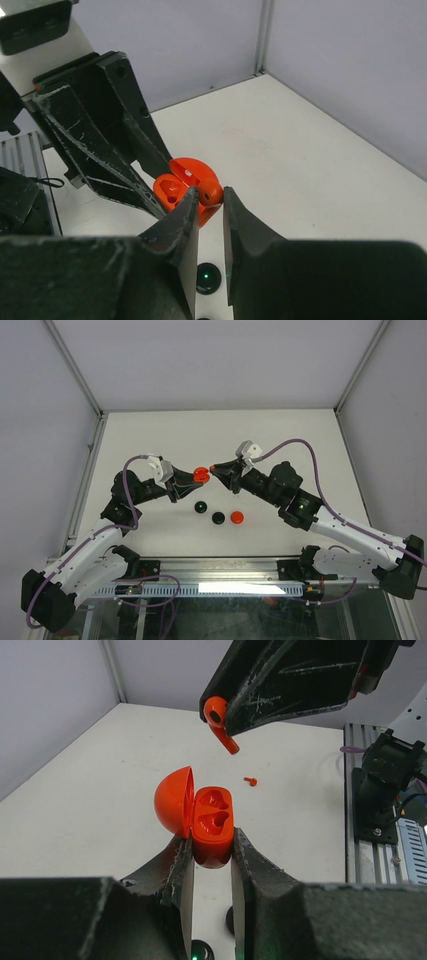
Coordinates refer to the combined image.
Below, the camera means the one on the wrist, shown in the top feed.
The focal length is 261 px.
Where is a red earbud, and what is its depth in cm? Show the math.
Position in the image: (211, 191)
Opposite edges: (210, 178), (210, 208)
Size in pixels = 208 − 178 = 30 px
True size ≈ 1.6 cm
Distance from the camera = focal length × true size ÷ size in pixels = 261 × 1.6 ÷ 30 = 13.9 cm
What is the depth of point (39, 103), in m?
0.15
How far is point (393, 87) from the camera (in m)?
0.57
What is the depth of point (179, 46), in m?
0.73
